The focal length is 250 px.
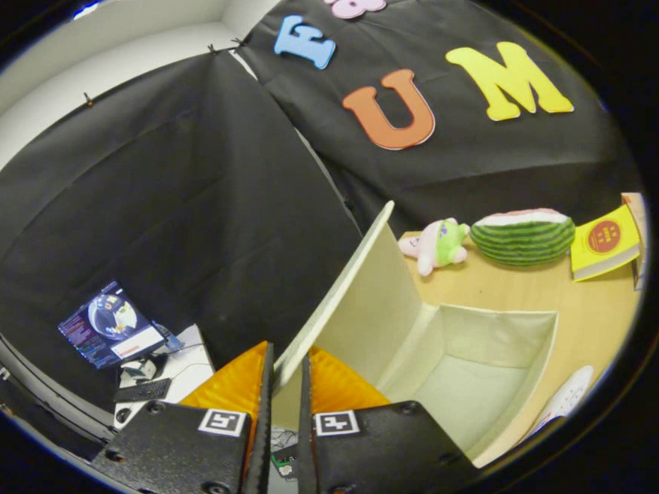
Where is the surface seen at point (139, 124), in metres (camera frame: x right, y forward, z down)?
(-0.937, 0.835, -0.759)

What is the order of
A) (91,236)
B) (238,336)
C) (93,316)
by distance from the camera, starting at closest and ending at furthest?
(93,316), (91,236), (238,336)

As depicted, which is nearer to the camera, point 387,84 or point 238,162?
point 387,84

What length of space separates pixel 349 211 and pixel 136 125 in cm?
133.7

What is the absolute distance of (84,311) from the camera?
0.567 m

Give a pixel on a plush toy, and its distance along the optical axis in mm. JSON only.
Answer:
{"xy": [438, 245], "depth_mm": 703}

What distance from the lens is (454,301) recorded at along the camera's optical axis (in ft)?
1.925

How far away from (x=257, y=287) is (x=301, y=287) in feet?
0.738

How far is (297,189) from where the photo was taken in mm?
1248

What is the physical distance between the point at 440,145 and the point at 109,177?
1.464m

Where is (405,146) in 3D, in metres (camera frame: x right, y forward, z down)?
(0.336, 0.935, -0.485)

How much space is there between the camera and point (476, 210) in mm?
850

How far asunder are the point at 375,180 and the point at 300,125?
62.3 cm

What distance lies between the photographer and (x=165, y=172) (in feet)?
3.128

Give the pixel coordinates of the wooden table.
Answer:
(592, 313)

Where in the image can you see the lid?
[359, 291]

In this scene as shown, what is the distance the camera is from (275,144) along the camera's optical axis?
1204 mm

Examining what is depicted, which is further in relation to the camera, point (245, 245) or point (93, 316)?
point (245, 245)

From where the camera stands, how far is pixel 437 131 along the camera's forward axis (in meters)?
0.782

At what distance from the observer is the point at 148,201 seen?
91.1 centimetres
